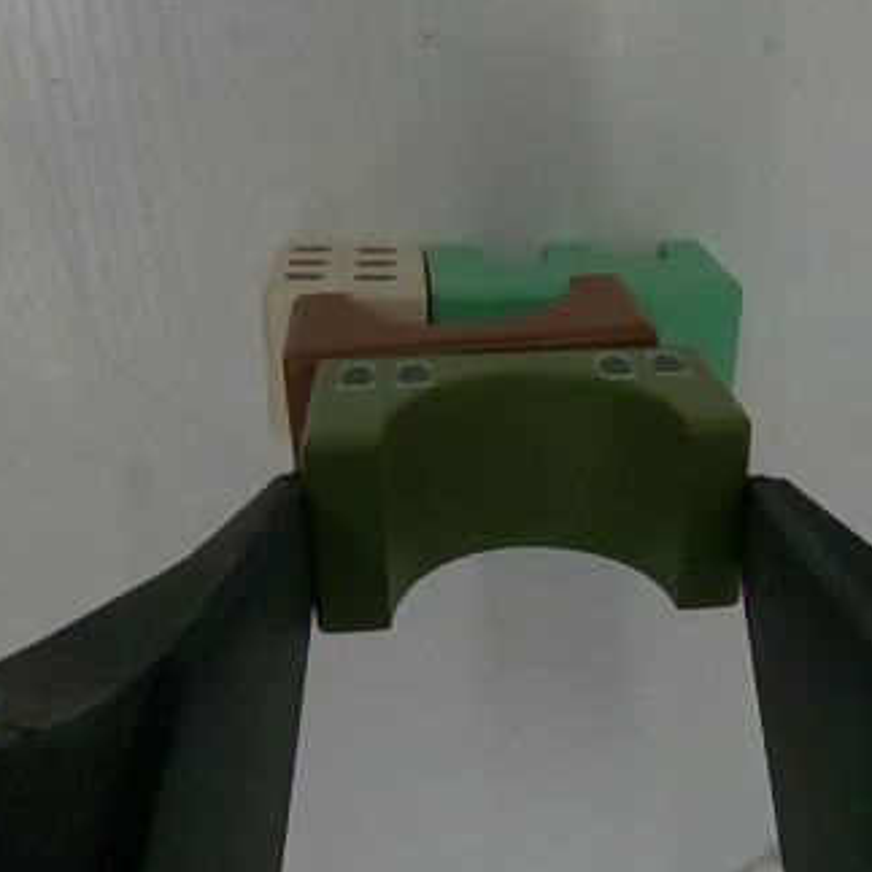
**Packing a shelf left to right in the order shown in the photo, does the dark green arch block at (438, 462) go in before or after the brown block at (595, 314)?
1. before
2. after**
1

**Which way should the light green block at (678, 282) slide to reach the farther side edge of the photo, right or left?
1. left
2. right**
1

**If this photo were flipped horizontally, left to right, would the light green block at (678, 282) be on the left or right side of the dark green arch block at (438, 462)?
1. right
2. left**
2

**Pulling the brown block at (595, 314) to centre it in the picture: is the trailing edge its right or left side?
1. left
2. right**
2

